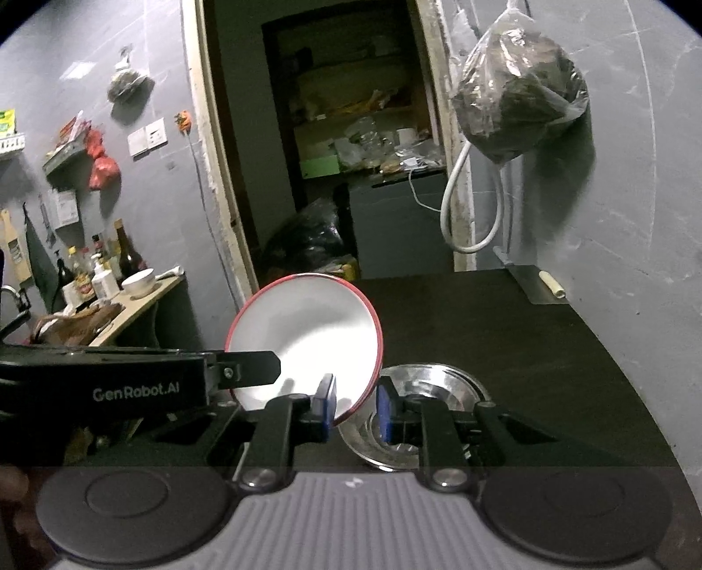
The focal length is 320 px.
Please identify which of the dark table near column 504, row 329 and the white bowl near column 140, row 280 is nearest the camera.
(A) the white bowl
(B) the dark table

B

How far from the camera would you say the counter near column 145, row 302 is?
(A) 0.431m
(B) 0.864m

B

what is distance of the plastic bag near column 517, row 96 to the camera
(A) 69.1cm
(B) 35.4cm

B

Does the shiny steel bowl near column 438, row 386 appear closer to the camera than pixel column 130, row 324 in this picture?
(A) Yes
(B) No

A

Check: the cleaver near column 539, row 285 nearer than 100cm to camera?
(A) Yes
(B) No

A

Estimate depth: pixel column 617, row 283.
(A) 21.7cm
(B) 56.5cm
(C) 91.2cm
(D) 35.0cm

D

